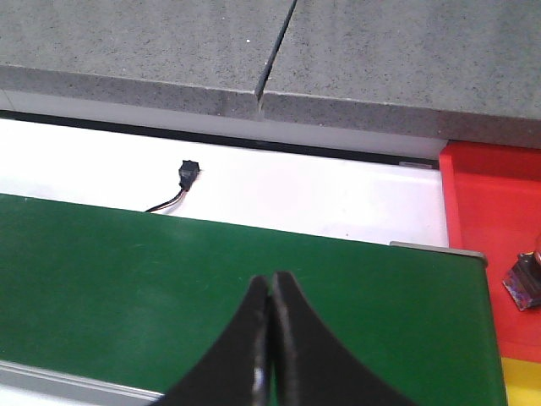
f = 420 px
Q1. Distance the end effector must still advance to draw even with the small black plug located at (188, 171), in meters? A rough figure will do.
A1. about 0.38 m

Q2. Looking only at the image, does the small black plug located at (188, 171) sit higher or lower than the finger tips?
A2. higher

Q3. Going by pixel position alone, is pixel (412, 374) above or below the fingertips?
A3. below

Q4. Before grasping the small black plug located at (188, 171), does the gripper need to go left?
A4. yep

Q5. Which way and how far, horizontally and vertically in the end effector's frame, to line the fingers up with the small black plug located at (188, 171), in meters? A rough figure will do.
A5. left 0.10 m, down 0.08 m

